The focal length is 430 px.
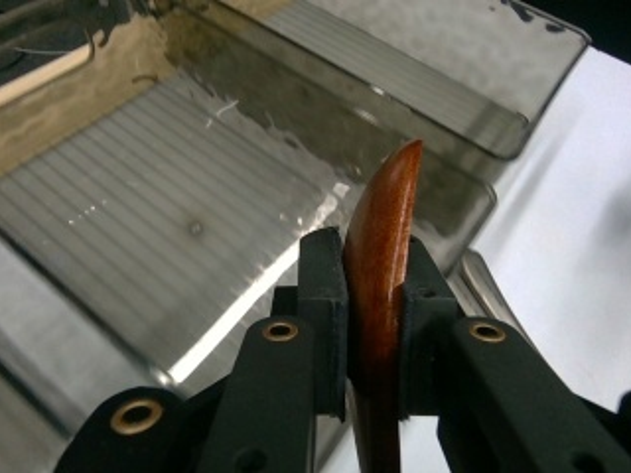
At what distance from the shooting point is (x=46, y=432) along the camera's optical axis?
0.626 feet

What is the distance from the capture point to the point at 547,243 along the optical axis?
28.0 cm

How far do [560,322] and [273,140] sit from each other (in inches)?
8.34

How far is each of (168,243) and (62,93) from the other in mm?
125

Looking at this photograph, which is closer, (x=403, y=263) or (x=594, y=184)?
(x=403, y=263)

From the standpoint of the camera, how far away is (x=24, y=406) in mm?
195

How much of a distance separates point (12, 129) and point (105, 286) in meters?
0.120

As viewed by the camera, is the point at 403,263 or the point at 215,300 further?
the point at 215,300

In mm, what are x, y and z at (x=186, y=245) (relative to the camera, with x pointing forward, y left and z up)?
(250, 75, -5)

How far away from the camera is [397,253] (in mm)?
81

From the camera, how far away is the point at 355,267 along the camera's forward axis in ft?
0.283

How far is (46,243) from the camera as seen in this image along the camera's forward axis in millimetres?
240

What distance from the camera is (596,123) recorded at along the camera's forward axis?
34.8 centimetres

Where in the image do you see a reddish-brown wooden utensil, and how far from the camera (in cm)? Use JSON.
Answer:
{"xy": [381, 267], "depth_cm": 8.0}

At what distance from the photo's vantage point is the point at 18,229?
0.243 meters

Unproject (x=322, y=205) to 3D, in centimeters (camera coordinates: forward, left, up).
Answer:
(27.3, -0.5, 1.9)

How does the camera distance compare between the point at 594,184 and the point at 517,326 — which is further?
the point at 594,184

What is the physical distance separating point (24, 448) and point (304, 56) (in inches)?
9.11
